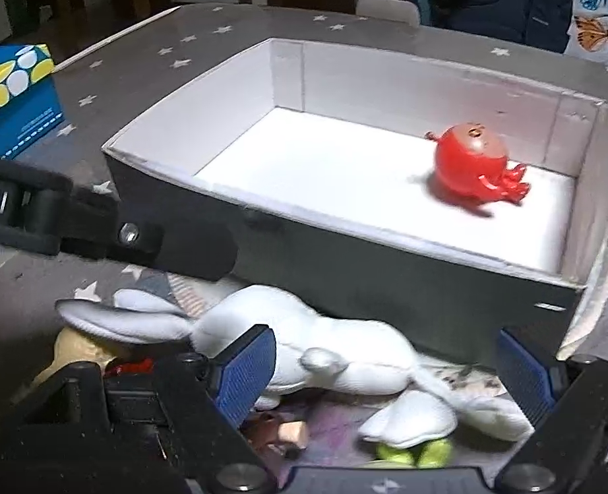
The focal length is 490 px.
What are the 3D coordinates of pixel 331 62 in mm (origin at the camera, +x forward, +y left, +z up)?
(381, -19, 151)

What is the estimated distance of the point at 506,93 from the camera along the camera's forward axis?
31.8cm

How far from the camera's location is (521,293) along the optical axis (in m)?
0.187

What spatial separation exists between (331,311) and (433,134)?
185 millimetres

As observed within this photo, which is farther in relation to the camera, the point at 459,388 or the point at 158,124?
the point at 158,124

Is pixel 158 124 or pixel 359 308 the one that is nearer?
pixel 359 308

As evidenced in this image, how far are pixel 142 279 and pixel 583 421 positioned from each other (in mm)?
283

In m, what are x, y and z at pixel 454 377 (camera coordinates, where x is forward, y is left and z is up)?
(0.231, -0.073, -0.066)

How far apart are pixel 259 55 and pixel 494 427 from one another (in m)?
0.337

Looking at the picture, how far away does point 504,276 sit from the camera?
0.185m

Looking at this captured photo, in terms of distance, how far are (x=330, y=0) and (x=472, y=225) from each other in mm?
2536

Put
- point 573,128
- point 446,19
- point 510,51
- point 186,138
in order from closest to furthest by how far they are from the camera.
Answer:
point 573,128, point 186,138, point 510,51, point 446,19

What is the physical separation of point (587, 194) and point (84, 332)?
0.294 m

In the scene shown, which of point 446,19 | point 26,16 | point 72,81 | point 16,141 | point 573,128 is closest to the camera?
point 573,128

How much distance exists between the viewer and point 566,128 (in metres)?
0.306

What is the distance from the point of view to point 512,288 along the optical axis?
7.37 inches

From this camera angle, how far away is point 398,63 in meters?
0.352

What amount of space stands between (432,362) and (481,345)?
0.030 meters

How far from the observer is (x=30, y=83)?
43.3 centimetres

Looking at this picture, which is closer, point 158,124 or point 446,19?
point 158,124

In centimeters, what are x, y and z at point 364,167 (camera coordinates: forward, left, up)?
(36.0, -4.5, 5.9)

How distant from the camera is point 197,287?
297 mm

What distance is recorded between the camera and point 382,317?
24.3 centimetres
